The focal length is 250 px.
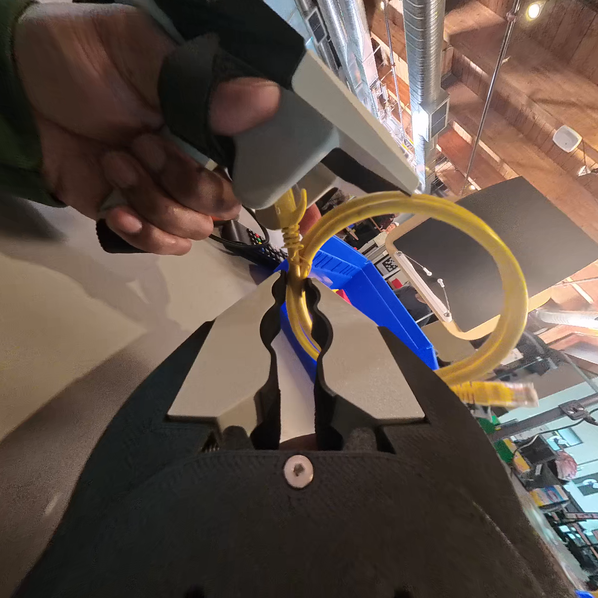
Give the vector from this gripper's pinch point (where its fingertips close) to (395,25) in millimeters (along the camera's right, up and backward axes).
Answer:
(1634, 4605, -4082)

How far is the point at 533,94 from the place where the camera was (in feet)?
8.748

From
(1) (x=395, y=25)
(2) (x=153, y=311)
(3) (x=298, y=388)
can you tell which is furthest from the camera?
(1) (x=395, y=25)

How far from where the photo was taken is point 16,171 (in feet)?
0.383

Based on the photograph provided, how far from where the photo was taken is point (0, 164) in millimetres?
112

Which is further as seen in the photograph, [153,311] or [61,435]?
[153,311]

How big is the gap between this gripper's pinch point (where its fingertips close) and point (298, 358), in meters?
0.150

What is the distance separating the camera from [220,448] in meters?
0.060

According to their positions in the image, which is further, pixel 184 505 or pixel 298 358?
pixel 298 358

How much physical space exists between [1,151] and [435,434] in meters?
0.193

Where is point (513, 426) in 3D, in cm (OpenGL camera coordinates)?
(53.4, -31.9, -62.6)

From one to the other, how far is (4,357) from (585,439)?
23.816 feet

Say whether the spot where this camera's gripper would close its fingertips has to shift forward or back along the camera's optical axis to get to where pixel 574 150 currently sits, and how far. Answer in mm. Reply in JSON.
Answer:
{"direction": "forward", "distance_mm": 2906}

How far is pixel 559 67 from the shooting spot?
2577 millimetres

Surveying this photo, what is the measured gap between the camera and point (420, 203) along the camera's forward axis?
109 mm

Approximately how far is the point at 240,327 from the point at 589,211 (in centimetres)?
512.6

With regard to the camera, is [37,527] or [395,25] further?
[395,25]

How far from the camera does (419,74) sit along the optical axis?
10.506 feet

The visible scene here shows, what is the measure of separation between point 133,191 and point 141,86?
0.140ft

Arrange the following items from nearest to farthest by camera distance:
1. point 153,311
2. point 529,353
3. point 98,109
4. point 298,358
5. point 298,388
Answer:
point 98,109, point 153,311, point 298,388, point 298,358, point 529,353

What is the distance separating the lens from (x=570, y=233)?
1.989ft

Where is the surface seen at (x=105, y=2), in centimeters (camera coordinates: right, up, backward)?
(-8.7, 13.3, -11.2)

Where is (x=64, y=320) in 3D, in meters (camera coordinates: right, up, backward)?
(-0.119, -0.011, -0.128)

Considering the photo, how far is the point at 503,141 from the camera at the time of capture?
3.752m

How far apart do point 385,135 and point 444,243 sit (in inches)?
24.95

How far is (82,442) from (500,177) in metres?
6.248

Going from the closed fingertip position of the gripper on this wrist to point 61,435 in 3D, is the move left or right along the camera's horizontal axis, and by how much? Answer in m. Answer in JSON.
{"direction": "left", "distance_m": 0.096}
